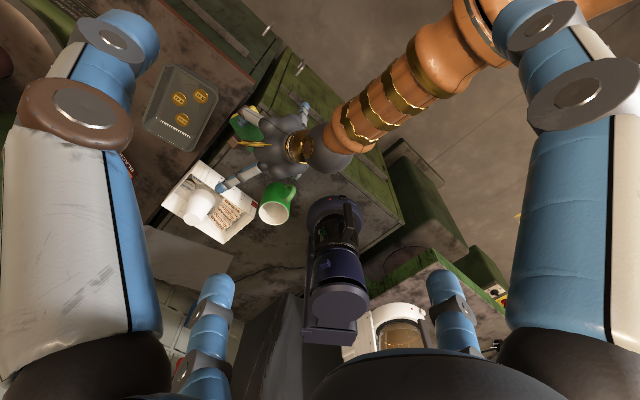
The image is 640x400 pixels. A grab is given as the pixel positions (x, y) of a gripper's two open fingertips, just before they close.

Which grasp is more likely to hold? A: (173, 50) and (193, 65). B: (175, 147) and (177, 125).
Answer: B

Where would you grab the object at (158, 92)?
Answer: [[145, 86], [167, 111]]

